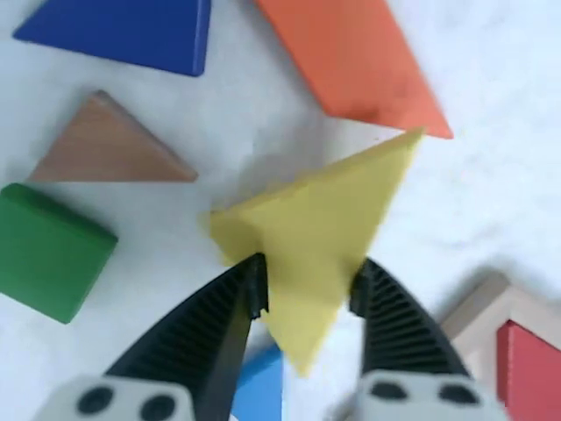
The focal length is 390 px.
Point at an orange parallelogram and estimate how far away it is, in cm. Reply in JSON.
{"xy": [354, 56], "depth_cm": 8.3}
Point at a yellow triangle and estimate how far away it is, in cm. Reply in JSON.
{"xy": [324, 219], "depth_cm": 8.5}
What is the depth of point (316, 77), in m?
0.085
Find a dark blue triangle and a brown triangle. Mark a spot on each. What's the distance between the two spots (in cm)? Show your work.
Dark blue triangle: pixel (132, 26), depth ≈ 7.6 cm
Brown triangle: pixel (106, 145), depth ≈ 9.4 cm
Difference in the image plane ≈ 2.4 cm
Depth difference = 9.4 - 7.6 = 1.8 cm
Total distance = √(difference in the image plane² + depth difference²) = √(2.4² + 1.8²) = 3.0 cm
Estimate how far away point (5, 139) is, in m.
0.093
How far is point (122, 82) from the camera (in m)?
0.087
